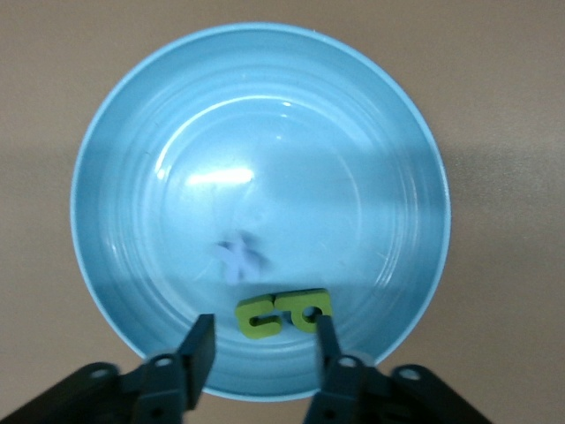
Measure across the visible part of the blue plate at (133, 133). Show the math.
Actual span: about 19.7 cm
Opposite edges: (90, 291), (428, 129)
Apparent span = sqrt((428 - 90)^2 + (291 - 129)^2) = 375 px
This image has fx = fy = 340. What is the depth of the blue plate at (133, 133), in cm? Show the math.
Depth = focal length * actual span / apparent span = 340 * 19.7 / 375 = 17.9 cm
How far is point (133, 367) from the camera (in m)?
0.22
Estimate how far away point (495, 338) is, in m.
0.20
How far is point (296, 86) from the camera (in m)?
0.18
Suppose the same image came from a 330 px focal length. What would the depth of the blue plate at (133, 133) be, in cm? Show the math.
Depth = focal length * actual span / apparent span = 330 * 19.7 / 375 = 17.3 cm
